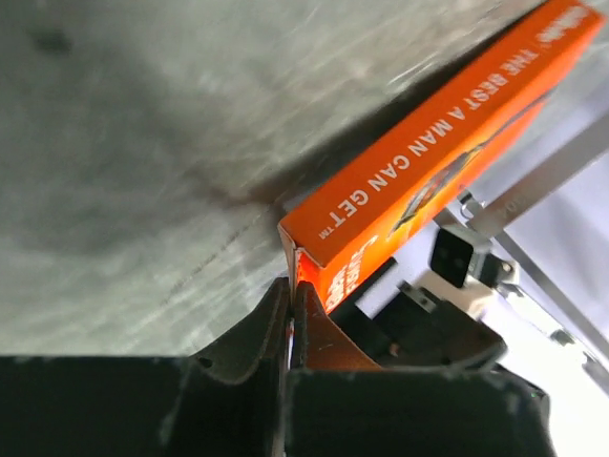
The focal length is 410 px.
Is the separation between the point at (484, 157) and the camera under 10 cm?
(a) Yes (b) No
(b) No
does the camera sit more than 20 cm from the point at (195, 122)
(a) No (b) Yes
(a) No
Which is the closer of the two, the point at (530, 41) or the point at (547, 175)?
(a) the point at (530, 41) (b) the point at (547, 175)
(a) the point at (530, 41)
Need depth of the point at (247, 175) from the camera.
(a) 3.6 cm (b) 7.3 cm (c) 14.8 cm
(c) 14.8 cm
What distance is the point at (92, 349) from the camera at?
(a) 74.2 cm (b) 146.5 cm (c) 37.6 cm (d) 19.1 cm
(d) 19.1 cm
